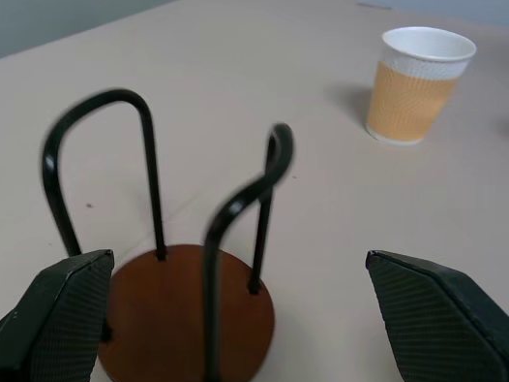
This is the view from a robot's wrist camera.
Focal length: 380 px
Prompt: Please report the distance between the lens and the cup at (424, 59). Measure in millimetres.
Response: About 297 millimetres from the camera.

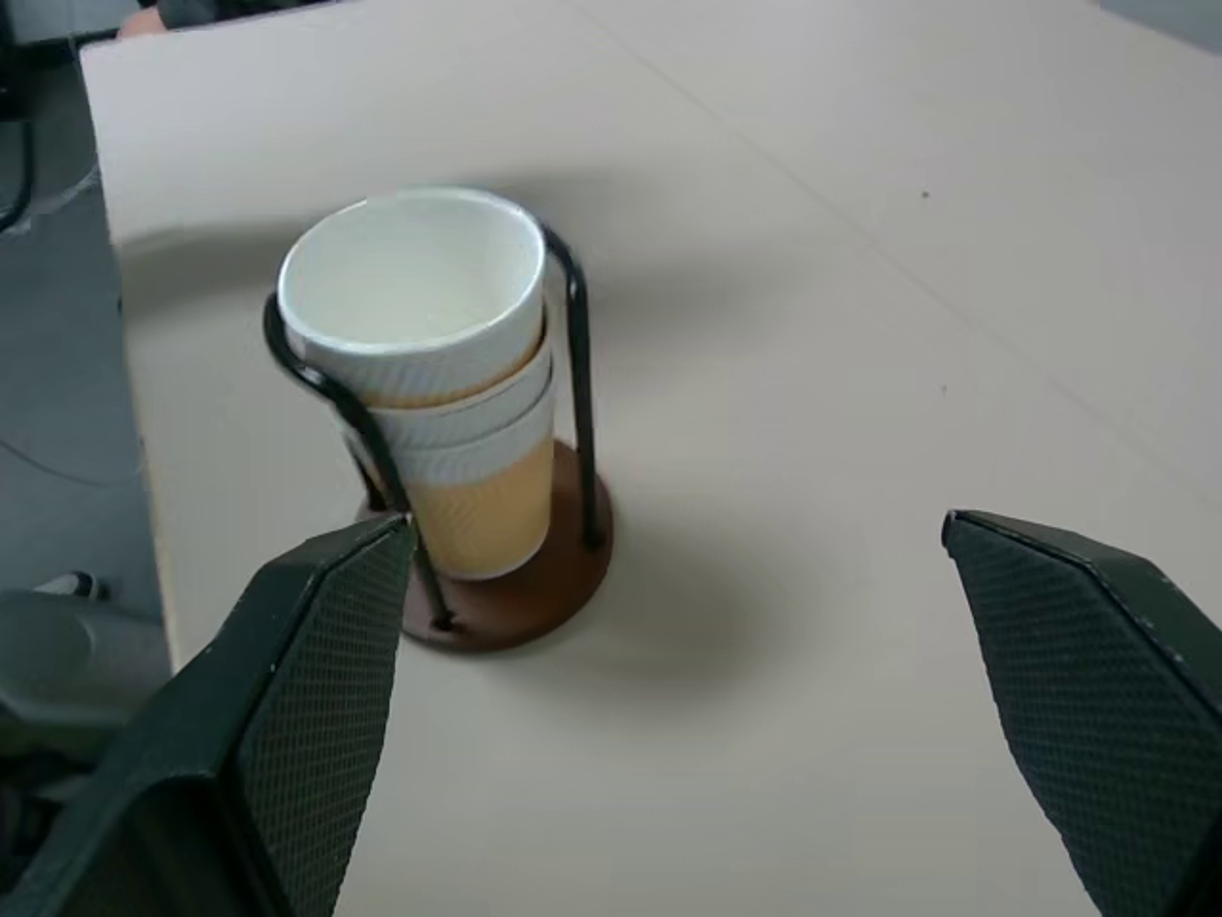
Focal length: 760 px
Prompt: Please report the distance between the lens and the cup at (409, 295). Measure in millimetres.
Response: About 215 millimetres from the camera.

